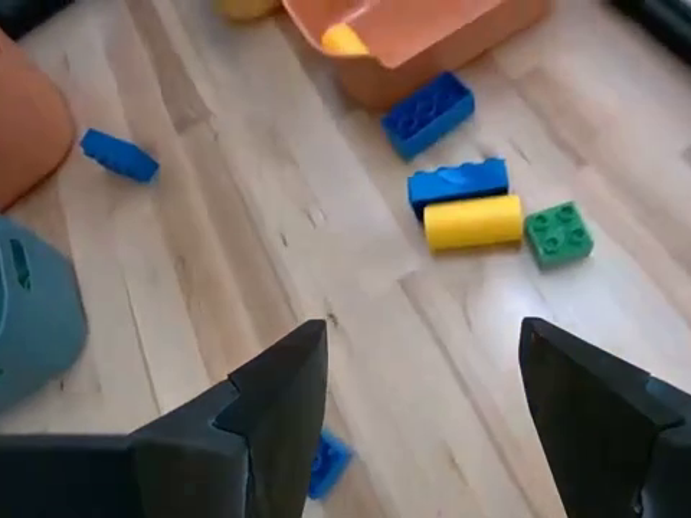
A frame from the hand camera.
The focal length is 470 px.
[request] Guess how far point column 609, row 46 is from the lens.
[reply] 32.9 cm.
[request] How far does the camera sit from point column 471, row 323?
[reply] 29.4 cm.
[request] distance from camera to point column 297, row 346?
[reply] 8.9 cm.
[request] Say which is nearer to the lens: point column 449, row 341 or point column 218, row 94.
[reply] Point column 449, row 341.
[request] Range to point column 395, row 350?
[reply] 30.5 cm.
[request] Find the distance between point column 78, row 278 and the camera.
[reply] 41.9 cm.
